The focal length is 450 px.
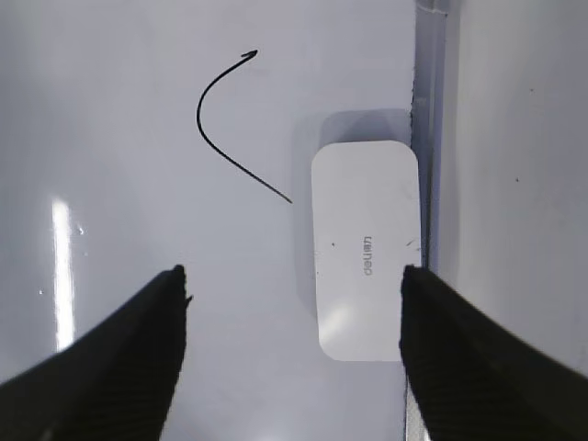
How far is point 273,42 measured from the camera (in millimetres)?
285

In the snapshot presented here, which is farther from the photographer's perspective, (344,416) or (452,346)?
(344,416)

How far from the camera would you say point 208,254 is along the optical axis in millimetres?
307

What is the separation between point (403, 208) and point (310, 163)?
0.226ft

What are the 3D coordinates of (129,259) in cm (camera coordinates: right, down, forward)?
(-11.6, 3.9, 31.4)

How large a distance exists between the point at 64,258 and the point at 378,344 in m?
0.222

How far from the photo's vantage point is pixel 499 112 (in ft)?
0.921

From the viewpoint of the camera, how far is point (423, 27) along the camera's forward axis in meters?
0.275

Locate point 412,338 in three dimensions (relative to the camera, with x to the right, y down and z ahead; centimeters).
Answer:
(2.8, 3.3, 10.9)

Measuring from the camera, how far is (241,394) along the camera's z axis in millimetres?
317

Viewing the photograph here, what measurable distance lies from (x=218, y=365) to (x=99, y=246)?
0.383ft

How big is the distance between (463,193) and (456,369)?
0.727 feet

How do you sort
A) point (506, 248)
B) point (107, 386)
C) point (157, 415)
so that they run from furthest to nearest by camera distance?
point (506, 248), point (157, 415), point (107, 386)

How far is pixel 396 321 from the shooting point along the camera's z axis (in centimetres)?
26.4

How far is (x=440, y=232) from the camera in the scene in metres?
0.294

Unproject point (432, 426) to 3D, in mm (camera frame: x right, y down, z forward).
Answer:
(30, 48, 99)

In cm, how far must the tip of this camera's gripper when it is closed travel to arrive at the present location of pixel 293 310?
19.0

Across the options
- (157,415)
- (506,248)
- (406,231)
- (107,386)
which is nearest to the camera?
(107,386)

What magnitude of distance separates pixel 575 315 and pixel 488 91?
0.509 feet

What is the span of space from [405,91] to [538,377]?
0.233 metres

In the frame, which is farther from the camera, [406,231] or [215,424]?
[215,424]

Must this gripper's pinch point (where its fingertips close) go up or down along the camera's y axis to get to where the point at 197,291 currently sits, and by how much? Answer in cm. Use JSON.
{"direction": "down", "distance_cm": 3.5}

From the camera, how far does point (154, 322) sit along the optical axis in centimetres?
9.5

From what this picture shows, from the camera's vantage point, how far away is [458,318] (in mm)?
90

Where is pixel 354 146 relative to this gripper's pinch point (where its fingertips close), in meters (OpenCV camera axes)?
(0.035, -0.059, 0.141)

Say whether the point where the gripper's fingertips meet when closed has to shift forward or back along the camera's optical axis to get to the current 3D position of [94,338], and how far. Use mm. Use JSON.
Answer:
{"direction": "back", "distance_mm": 37}

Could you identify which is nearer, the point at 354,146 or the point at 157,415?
the point at 157,415
